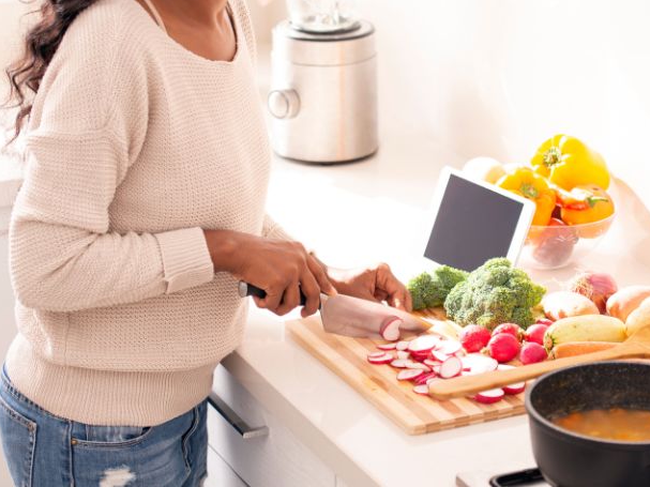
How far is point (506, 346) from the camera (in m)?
2.477
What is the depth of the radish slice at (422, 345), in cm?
249.9
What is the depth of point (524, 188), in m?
2.761
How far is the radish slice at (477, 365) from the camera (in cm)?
245.2
